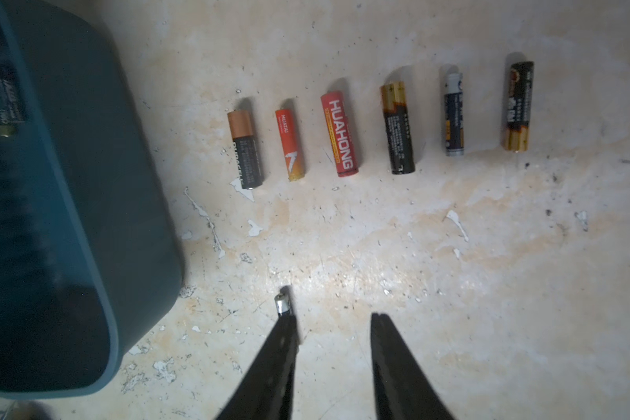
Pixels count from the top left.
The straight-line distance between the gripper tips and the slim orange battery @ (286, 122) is 11.4 centimeters.
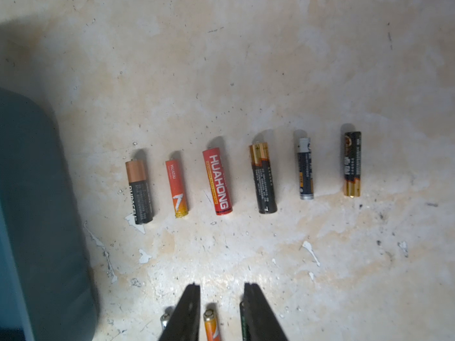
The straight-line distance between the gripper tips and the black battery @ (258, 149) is 9.7 centimeters.
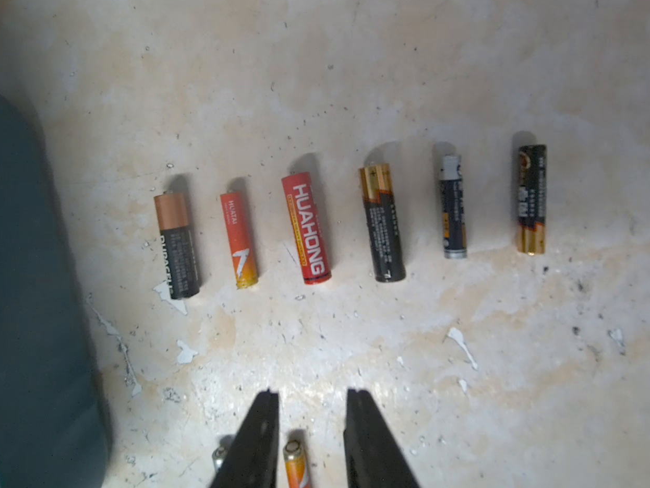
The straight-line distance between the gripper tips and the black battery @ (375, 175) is 9.2 centimeters.
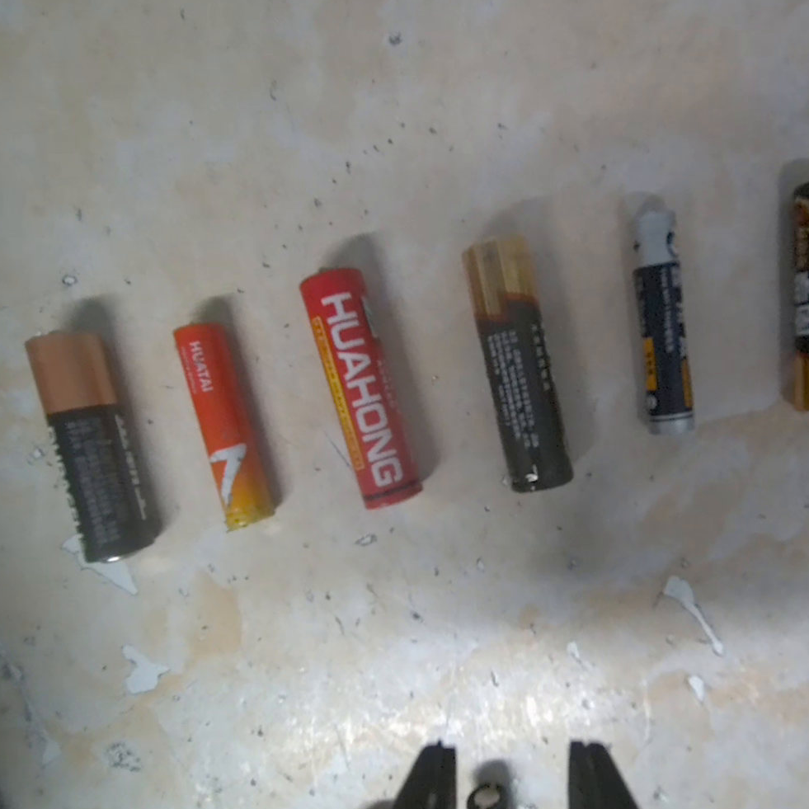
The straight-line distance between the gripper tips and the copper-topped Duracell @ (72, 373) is 12.1 centimeters.
